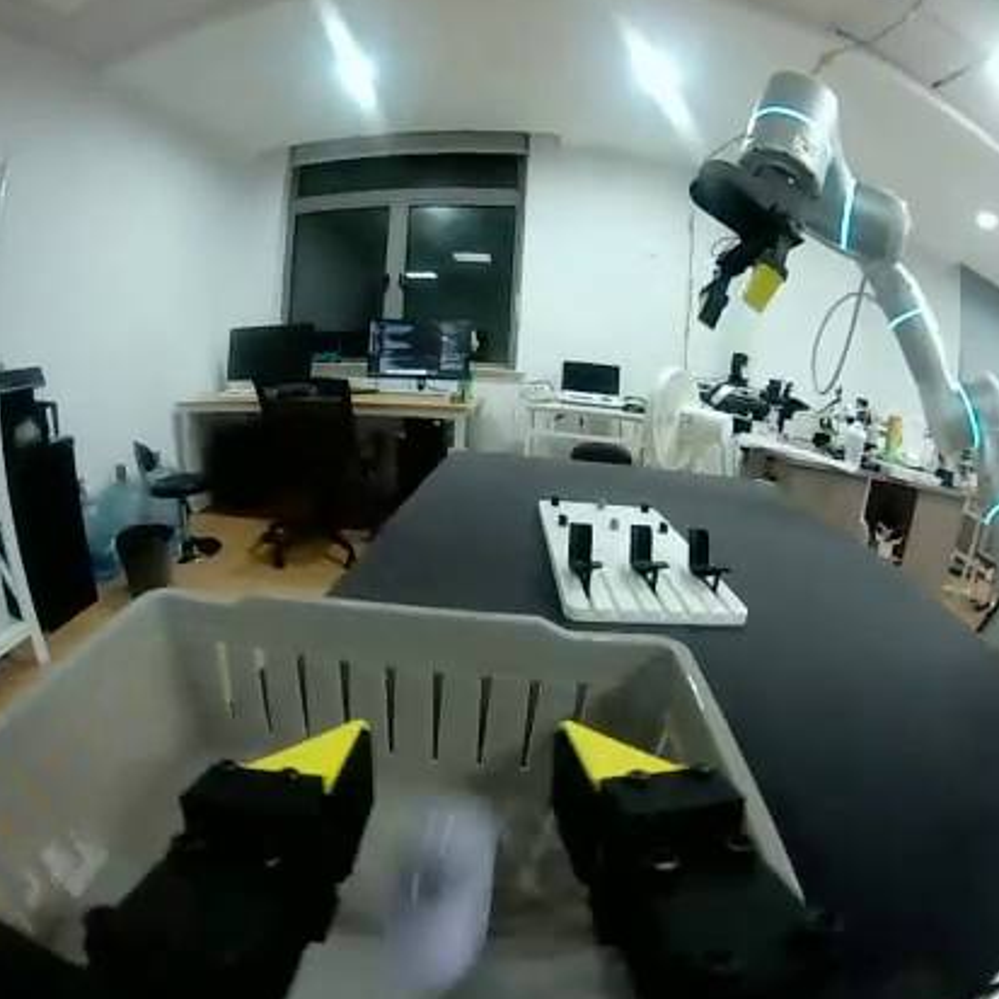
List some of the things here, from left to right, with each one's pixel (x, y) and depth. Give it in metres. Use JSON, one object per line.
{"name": "black trash can", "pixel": [141, 550], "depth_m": 1.782}
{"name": "black office chair", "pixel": [177, 487], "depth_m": 2.110}
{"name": "computer monitor", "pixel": [276, 354], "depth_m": 2.803}
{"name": "black office chair", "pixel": [310, 426], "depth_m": 2.096}
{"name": "wooden desk", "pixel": [366, 405], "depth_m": 2.386}
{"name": "computer monitor", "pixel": [431, 349], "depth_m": 2.738}
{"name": "computer monitor", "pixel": [581, 378], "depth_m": 2.799}
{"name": "black office chair", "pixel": [591, 451], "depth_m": 2.314}
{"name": "white fan", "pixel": [680, 434], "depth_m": 1.436}

